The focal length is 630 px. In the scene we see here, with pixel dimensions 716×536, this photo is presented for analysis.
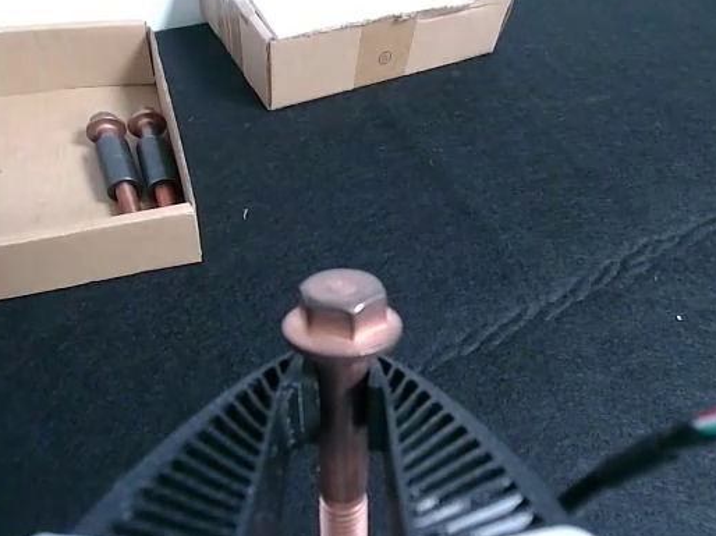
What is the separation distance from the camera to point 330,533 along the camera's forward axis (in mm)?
140

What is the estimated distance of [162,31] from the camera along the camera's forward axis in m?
0.43

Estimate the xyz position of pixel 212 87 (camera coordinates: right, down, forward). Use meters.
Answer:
(-0.091, -0.114, 0.404)

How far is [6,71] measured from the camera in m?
0.35

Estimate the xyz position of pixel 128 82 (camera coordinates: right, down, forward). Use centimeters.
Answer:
(-13.3, -10.8, 37.6)

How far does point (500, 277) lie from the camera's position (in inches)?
13.27

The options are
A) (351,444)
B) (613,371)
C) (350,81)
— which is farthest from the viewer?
(350,81)

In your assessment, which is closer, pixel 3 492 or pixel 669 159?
pixel 3 492

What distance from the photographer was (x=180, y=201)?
32.1cm

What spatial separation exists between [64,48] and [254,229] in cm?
14.2

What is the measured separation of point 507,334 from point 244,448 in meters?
0.24

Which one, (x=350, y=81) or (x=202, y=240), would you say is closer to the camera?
(x=202, y=240)

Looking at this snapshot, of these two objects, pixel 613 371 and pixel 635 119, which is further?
pixel 635 119

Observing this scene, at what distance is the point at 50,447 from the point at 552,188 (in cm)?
29.8

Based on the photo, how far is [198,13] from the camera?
43.5 centimetres

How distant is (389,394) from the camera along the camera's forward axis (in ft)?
0.36

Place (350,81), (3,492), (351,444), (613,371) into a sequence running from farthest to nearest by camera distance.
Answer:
(350,81)
(613,371)
(3,492)
(351,444)

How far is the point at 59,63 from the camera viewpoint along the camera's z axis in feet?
1.17

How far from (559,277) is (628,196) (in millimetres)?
88

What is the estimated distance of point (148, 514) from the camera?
86 millimetres

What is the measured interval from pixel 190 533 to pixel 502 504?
0.04 metres

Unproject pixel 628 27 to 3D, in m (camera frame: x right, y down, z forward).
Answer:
(0.218, -0.194, 0.501)
